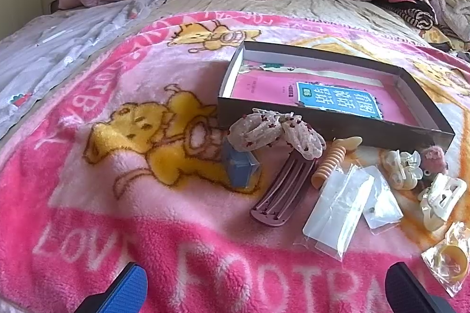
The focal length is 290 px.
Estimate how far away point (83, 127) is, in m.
0.301
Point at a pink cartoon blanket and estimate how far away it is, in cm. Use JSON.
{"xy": [114, 174], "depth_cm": 24.8}
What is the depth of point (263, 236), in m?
0.241
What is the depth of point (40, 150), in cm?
28.0
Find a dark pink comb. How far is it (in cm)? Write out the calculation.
Position in the image: (281, 198)
Endpoints: (273, 180), (300, 199)
Size in pixels = √((300 − 273)² + (199 − 180)²) = 33 px
Real size ≈ 3.1 cm
Distance = focal length × real size / size in pixels = 290 × 3.1 / 33 = 27.2 cm
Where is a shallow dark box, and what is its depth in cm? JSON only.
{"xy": [430, 121], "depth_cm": 37.2}
